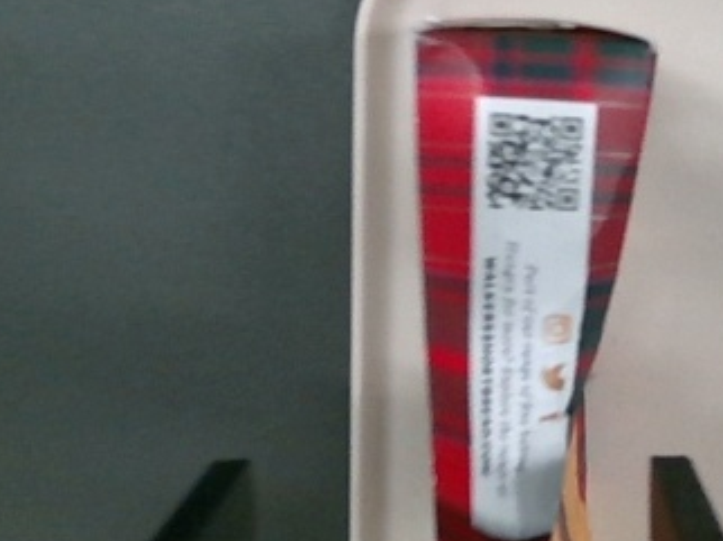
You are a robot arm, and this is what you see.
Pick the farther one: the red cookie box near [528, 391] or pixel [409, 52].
pixel [409, 52]

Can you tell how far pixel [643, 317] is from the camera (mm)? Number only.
246

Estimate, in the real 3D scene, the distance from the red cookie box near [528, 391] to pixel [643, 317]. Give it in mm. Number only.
116

